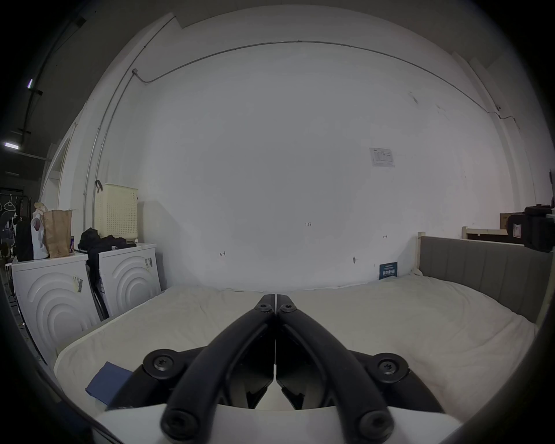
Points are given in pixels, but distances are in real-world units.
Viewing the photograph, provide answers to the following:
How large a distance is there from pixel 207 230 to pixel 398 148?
5.768ft

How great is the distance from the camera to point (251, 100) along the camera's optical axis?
1185mm

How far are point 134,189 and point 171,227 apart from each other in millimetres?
511

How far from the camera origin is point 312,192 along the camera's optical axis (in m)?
1.149

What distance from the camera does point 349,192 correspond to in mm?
1129

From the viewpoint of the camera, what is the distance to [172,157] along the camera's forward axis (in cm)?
124.2

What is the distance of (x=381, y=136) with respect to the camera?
43.50 inches

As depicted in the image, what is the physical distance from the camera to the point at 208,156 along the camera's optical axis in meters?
1.211

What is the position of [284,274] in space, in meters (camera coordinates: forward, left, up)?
(1.152, -0.047, -0.372)

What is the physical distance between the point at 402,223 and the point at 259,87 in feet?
5.645

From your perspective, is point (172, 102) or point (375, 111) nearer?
point (375, 111)

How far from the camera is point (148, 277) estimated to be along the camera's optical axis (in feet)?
3.237

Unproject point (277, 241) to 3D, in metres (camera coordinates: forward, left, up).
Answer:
(1.162, -0.001, -0.133)

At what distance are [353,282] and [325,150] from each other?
1029 millimetres

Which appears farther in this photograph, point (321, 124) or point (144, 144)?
point (144, 144)

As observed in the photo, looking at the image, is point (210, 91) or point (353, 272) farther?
point (210, 91)

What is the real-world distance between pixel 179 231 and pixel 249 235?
2.022ft

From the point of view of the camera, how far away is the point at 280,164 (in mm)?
1167

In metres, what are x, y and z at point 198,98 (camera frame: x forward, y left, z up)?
(1.228, 0.807, 1.261)

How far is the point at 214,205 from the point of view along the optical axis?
120.2 cm

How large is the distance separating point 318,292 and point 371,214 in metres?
0.683
